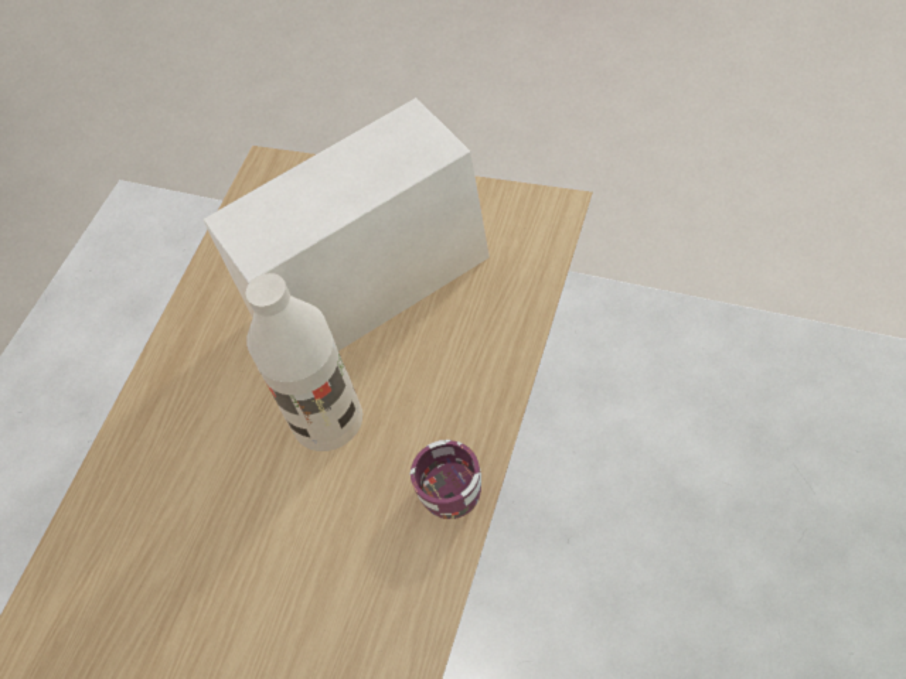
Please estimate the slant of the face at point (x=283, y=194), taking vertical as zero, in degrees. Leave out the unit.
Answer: 90
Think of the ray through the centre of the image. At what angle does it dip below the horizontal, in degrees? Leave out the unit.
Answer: 55
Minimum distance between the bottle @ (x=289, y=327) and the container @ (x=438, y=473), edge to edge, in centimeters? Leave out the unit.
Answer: 7.6
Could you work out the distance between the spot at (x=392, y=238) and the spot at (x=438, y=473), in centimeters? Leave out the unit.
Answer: 20.4
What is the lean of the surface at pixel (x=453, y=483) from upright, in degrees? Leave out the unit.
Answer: 90
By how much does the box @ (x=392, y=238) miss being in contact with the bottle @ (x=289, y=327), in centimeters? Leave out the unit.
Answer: 2.4
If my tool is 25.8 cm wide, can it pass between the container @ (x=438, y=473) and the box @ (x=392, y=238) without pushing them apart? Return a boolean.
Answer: false
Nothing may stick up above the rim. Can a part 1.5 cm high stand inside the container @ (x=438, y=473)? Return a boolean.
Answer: true
